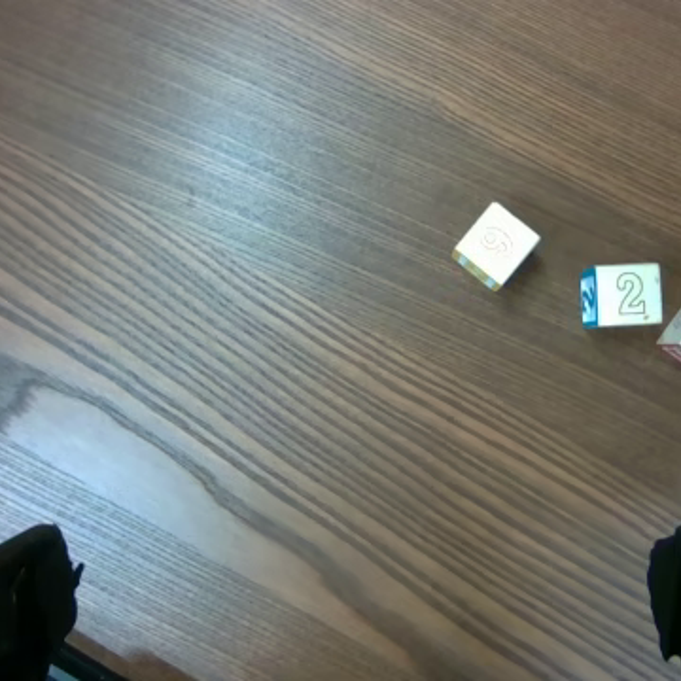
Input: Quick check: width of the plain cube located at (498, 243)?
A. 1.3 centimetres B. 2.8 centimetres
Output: B.
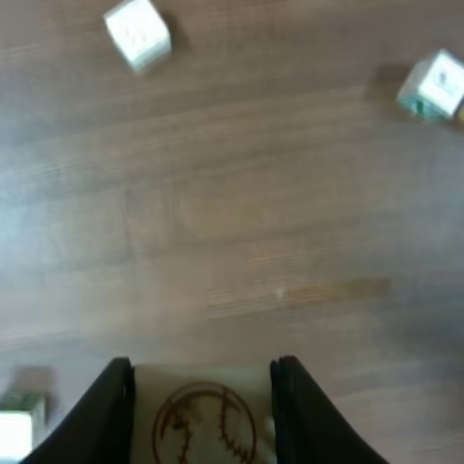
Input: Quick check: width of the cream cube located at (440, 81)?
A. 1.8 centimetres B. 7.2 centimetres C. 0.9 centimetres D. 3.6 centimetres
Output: D.
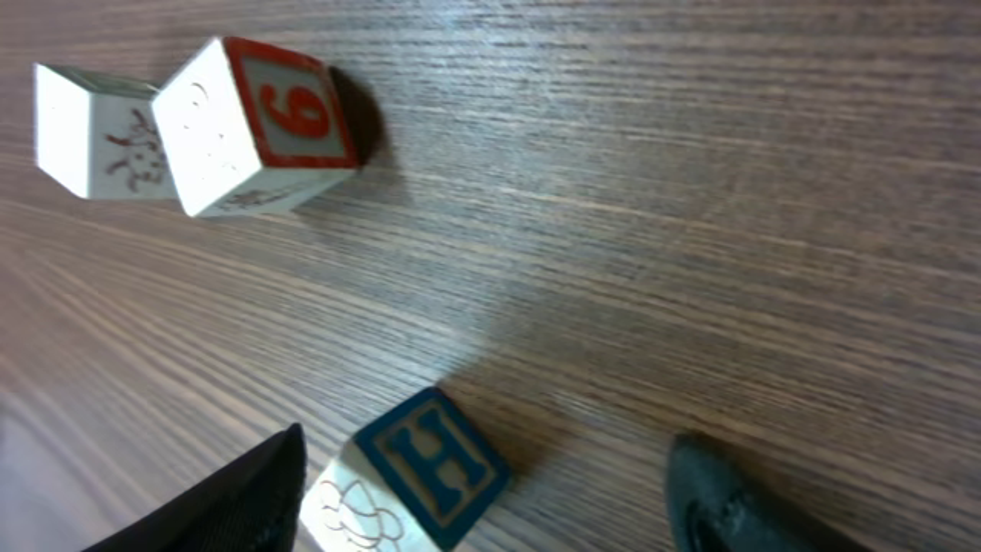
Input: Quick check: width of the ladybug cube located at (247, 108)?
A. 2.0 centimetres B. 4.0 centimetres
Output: B.
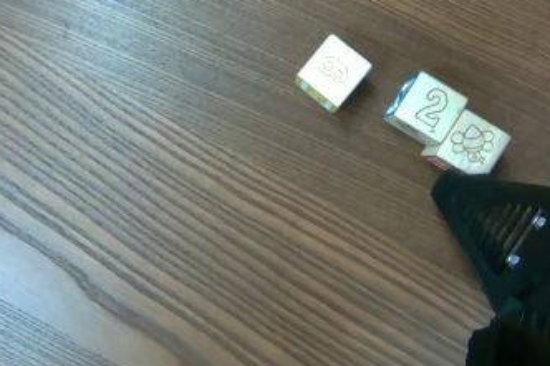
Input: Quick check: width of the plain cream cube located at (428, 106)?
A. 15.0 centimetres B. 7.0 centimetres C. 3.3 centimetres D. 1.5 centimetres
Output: C.
